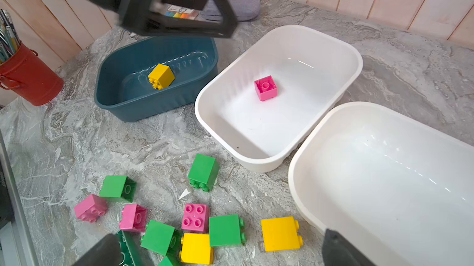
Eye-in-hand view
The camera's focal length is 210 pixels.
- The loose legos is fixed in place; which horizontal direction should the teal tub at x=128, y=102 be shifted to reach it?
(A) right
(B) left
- (A)
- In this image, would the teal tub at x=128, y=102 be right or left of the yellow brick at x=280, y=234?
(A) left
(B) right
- (A)
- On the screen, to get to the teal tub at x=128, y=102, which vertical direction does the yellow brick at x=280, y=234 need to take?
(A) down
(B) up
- (B)
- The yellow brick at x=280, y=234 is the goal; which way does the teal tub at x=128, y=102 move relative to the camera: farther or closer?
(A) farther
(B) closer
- (B)
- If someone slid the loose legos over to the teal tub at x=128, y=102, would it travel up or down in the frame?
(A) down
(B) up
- (B)
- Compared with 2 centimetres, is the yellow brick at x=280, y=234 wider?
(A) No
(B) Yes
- (B)
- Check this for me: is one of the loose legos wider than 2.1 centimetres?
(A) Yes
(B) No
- (A)
